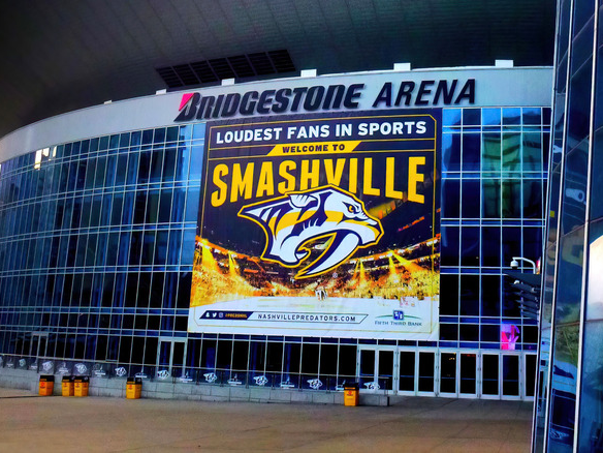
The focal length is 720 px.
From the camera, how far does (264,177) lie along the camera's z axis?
39.3 meters

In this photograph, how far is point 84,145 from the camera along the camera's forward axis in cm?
4632

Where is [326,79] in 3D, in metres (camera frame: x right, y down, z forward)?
(1.39, -8.03, 39.23)

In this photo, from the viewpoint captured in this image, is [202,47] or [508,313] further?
[202,47]

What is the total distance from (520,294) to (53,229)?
3014 centimetres

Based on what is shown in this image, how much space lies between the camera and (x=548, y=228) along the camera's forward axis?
54.1 ft

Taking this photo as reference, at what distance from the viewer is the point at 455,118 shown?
37023mm

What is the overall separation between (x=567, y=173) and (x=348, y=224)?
23.3 metres

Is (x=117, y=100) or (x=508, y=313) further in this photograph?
(x=117, y=100)

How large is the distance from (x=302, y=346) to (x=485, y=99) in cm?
1593

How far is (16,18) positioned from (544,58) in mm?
34558

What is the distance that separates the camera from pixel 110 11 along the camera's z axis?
149 ft

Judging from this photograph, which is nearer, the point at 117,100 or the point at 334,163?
the point at 334,163

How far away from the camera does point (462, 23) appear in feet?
132

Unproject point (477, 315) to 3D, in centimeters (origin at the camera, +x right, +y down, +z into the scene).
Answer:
(867, 440, 3502)

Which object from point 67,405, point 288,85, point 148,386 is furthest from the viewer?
point 288,85

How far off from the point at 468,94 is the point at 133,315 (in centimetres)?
2217

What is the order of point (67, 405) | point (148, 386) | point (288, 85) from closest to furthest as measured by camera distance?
point (67, 405)
point (148, 386)
point (288, 85)

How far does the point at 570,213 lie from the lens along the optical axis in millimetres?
13252

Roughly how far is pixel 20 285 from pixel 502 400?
1255 inches

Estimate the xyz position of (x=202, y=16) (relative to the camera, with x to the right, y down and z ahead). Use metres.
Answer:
(-5.84, -12.49, 43.17)

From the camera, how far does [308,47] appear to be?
141 ft

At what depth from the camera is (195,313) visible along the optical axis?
1546 inches
